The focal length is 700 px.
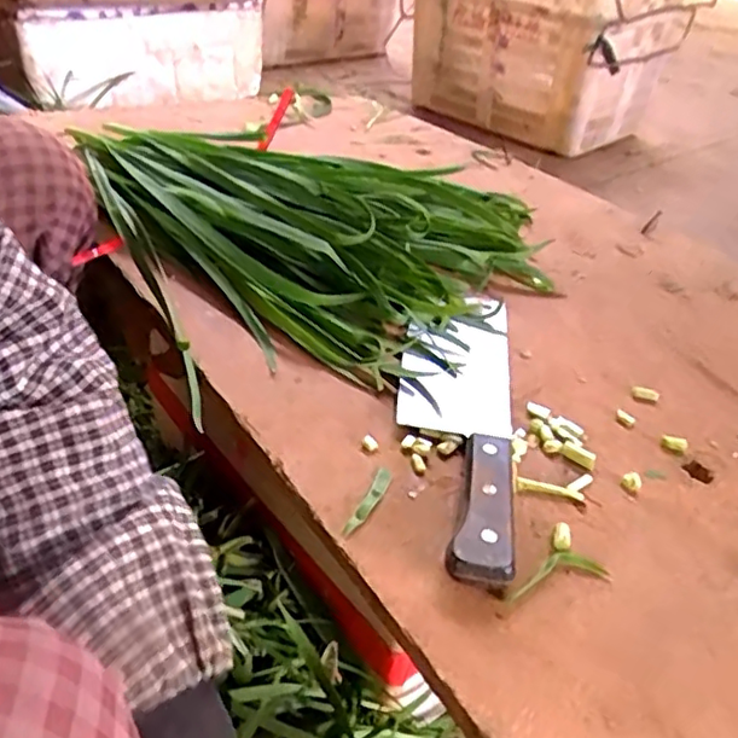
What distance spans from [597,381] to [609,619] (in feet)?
0.613

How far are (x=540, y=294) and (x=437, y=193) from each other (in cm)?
13.2

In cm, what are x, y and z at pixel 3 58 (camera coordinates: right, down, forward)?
(-69.3, -58.8, 130.6)

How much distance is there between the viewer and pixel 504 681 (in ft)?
0.980

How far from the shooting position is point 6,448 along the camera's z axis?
0.259m

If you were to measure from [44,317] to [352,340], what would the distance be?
24.1 centimetres

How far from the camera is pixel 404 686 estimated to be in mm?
555

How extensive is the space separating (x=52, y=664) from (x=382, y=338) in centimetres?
33.7

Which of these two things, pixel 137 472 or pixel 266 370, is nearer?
pixel 137 472

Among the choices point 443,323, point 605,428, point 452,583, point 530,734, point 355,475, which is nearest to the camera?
point 530,734

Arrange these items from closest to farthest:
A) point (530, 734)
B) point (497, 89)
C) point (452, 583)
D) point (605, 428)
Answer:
point (530, 734)
point (452, 583)
point (605, 428)
point (497, 89)

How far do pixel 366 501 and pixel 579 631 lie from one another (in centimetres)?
12.0

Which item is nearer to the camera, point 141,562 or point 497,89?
point 141,562

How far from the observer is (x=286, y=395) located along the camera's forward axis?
44.0 centimetres

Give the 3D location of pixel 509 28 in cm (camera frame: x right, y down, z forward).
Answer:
(46.8, -113.8, 232.0)

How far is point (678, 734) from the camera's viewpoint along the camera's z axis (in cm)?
29.0

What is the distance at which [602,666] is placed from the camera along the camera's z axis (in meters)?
0.309

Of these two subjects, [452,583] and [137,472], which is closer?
[137,472]

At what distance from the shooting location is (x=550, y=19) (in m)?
2.220

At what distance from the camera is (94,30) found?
138.1cm

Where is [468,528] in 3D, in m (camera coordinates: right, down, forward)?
(0.048, 0.077, 0.339)

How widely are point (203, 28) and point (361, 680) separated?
1480 millimetres

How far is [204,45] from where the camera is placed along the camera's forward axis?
1.576m
